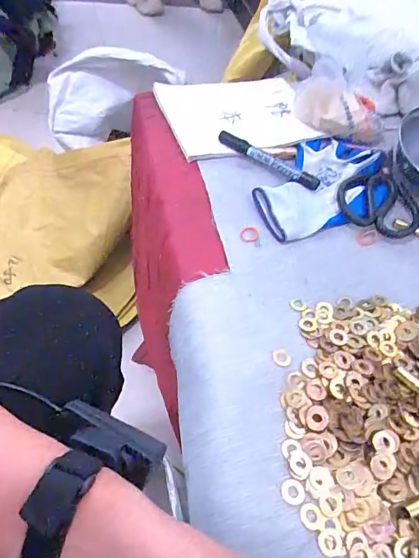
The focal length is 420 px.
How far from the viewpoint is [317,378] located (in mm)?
346

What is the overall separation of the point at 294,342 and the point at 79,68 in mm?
650

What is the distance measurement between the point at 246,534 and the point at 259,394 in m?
0.10

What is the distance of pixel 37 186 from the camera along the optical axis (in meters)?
0.83

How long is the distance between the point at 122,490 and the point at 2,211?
29.31 inches

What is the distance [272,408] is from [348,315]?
119mm

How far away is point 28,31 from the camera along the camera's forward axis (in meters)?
1.03

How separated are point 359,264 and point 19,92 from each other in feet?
3.38

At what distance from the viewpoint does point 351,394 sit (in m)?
0.33

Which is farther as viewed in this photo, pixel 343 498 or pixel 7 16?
pixel 7 16

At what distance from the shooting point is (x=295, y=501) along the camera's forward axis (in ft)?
0.98

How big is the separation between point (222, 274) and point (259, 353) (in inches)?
3.38

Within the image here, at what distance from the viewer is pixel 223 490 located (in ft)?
1.00

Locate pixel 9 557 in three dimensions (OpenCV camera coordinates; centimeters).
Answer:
(-11.0, 15.4, 23.4)

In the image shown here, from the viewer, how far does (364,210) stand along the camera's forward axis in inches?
18.61

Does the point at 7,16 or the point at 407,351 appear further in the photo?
the point at 7,16

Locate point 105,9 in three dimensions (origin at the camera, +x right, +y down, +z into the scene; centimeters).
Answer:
(-33.5, -87.0, 136.8)

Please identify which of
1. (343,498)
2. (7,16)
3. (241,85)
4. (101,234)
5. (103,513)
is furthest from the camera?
(7,16)

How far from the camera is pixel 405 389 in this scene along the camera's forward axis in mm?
351

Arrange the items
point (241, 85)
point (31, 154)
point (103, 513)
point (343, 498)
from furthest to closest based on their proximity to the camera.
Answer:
point (31, 154), point (241, 85), point (343, 498), point (103, 513)

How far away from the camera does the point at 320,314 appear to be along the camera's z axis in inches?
15.35

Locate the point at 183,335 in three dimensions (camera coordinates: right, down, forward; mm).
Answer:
(-24, 51, 384)

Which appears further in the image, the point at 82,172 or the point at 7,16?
the point at 7,16
